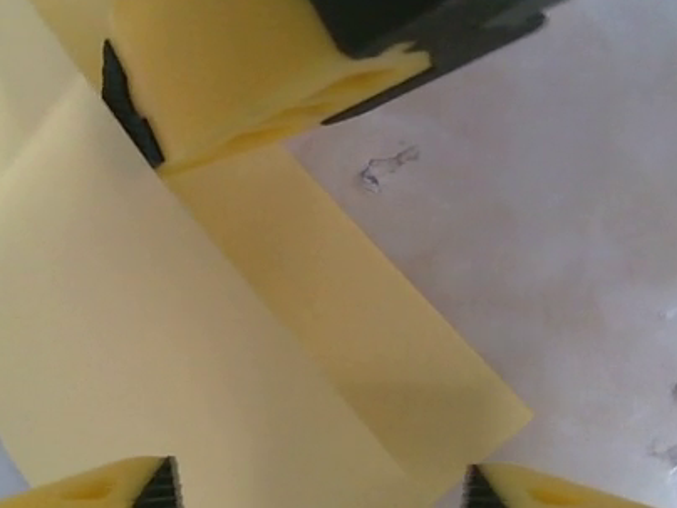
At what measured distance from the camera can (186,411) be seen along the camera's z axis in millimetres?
144

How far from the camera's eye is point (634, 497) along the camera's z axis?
0.120 metres

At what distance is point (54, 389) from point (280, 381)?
5.8cm

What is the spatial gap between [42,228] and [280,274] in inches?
2.48

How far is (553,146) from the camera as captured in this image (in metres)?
0.127

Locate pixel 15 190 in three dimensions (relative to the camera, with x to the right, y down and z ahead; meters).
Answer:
(-0.080, -0.016, 0.161)

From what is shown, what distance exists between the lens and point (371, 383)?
0.439ft

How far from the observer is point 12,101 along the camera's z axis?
16.2 centimetres

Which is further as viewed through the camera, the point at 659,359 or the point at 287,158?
the point at 287,158

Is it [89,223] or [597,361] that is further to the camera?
[89,223]

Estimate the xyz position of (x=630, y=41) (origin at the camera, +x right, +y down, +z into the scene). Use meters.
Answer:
(0.055, -0.040, 0.124)

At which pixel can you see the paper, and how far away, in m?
[128,331], 0.150 m

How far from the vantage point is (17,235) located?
0.524 ft

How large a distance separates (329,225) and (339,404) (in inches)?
1.45

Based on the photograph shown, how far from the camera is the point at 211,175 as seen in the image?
14.6 centimetres

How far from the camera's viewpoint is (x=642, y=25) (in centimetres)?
12.3

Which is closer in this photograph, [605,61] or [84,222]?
[605,61]
